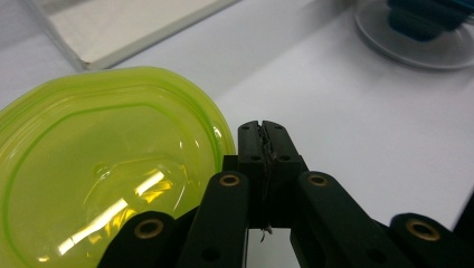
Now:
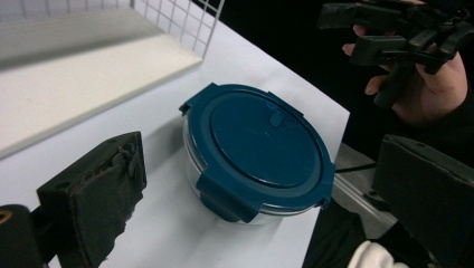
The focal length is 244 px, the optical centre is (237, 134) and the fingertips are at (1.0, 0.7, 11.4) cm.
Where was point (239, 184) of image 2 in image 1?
out of view
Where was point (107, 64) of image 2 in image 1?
out of view
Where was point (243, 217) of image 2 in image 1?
[447, 26]
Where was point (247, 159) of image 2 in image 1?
out of view
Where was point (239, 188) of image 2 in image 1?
out of view
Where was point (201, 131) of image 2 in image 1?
out of view
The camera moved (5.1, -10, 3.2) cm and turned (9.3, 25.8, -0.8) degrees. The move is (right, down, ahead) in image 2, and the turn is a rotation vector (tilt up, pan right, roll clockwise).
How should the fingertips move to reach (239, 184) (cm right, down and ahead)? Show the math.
Same point in image 1: out of view, so can't triangulate
Depth ≈ 18.1 cm
Right of the camera = (x - centre x) * depth / focal length = (239 - 237) * 18.1 / 244 = 0.1 cm
Down from the camera = (y - centre y) * depth / focal length = (184 - 134) * 18.1 / 244 = 3.7 cm
From the fingertips = (right, down, depth) - fingertips = (0.1, 3.7, 18.1) - (1.0, 0.7, 11.4) = (-0.9, 3.0, 6.7) cm
Is that point where the fingertips would close? no
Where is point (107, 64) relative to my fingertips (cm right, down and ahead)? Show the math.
Same point in image 1: out of view, so can't triangulate
Depth ≈ 28.9 cm
Right of the camera = (x - centre x) * depth / focal length = (107 - 237) * 28.9 / 244 = -15.4 cm
Down from the camera = (y - centre y) * depth / focal length = (64 - 134) * 28.9 / 244 = -8.3 cm
From the fingertips = (right, down, depth) - fingertips = (-15.4, -8.3, 28.9) - (1.0, 0.7, 11.4) = (-16.4, -9.0, 17.5) cm
Is that point where the fingertips would close? no
